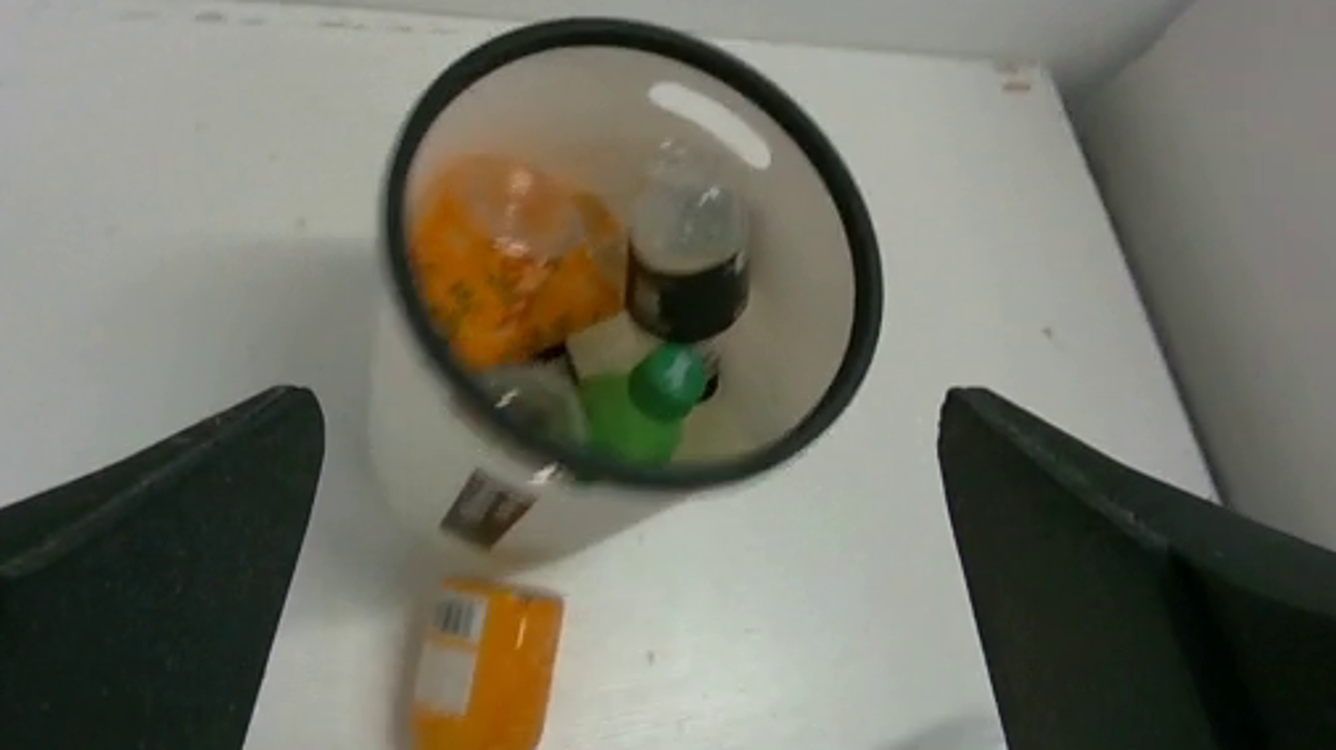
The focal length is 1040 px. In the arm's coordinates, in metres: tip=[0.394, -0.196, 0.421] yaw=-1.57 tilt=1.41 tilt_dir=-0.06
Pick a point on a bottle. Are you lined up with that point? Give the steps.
Bottle: at (492, 635)
Going straight down, the gripper lands at: (339, 730)
Offset right in the picture: about 0.056 m
Offset up in the picture: about 0.036 m
Picture right, in the arm's axes = (cos(yaw), sin(yaw)) = (cos(-1.57), sin(-1.57)) = (0.001, -1.000)
Picture up, in the arm's axes = (-sin(yaw), cos(yaw)) = (1.000, 0.001)
Move = offset right * picture right + offset up * picture up = 0.056 * (0.001, -1.000) + 0.036 * (1.000, 0.001) = (0.036, -0.056) m
Goal = tip + move = (0.394, -0.196) + (0.036, -0.056) = (0.430, -0.252) m
Distance to move = sqrt(0.036^2 + (-0.056)^2) = 0.067 m
Lined up (within 0.02 m)? 0.067 >= 0.02, so no
